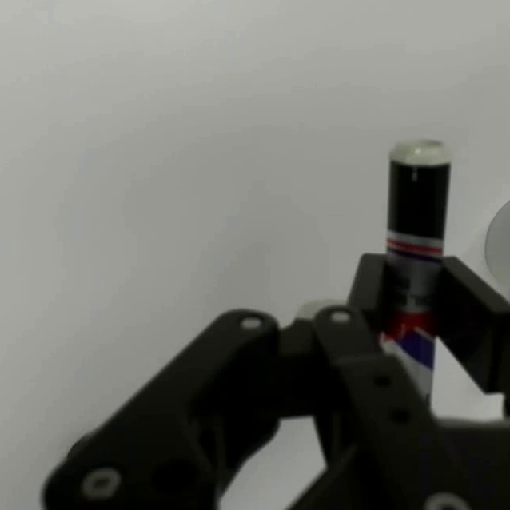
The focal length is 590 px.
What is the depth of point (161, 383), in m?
0.10
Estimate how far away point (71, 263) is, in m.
0.32
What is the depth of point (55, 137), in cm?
30.0
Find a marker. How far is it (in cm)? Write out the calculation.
Position in the image: (419, 157)
Edges: (390, 268), (438, 270)
Span in the image = sqrt((438 - 390)^2 + (270 - 268)^2) = 48 px
True span ≈ 1.3 cm
Depth = focal length * true span / span in the image = 590 * 1.3 / 48 = 16.0 cm
